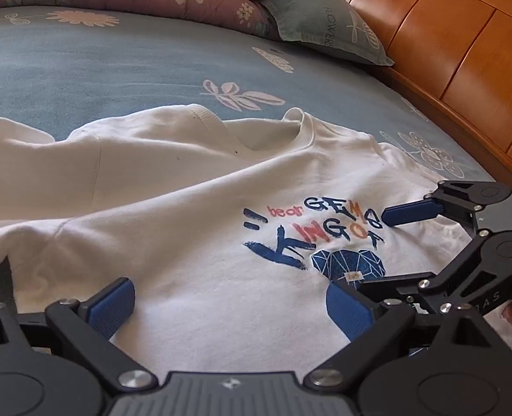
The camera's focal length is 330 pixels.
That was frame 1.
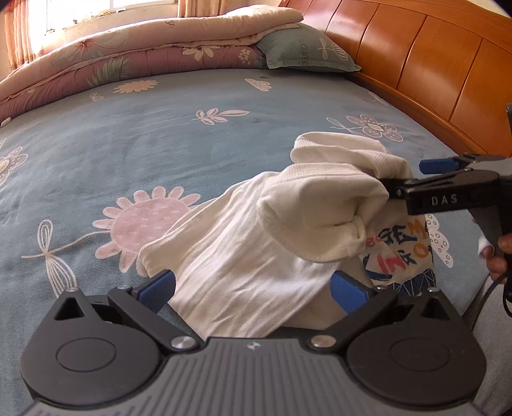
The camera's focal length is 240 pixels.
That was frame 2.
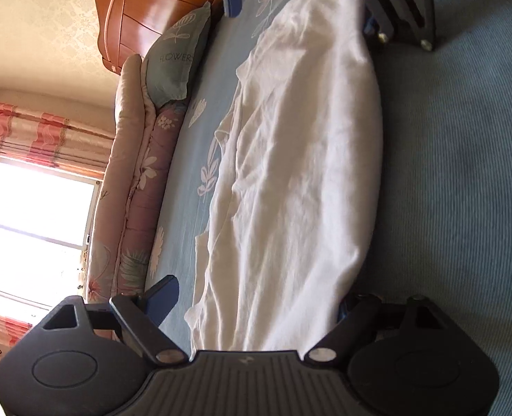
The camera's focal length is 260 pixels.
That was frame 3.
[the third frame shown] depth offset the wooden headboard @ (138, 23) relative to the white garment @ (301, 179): 71.6 cm
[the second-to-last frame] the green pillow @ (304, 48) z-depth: 74.4 cm
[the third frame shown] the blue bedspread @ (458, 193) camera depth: 8.5 cm
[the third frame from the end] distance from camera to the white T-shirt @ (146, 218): 17.1 cm
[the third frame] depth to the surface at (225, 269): 24.5 cm
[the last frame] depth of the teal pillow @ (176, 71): 72.4 cm
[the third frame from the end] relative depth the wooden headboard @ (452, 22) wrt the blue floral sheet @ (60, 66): 46.3 cm
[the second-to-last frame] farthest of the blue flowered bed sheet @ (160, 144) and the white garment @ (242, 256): the blue flowered bed sheet
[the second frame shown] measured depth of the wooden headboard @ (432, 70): 54.7 cm
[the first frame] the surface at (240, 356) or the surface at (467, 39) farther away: the surface at (467, 39)
